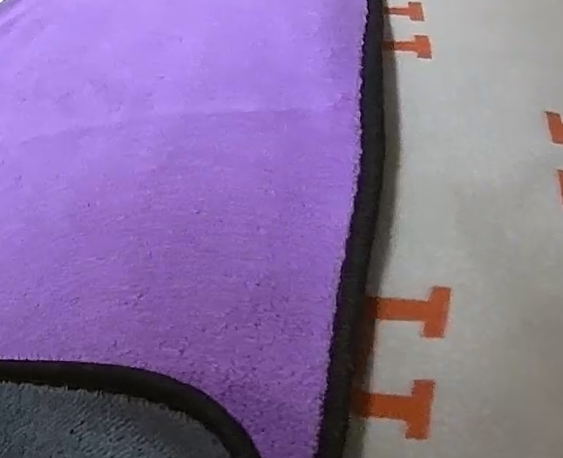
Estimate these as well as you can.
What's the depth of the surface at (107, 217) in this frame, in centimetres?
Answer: It's about 19.0 centimetres away.
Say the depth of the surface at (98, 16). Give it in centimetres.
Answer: 27.8 centimetres.
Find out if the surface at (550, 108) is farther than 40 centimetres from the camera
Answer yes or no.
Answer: no
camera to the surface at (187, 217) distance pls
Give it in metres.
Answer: The camera is 0.181 metres from the surface at (187, 217).
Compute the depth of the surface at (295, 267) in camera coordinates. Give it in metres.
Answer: Somewhere near 0.161 metres.
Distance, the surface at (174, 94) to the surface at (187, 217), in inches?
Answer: It comes to 2.6 inches.
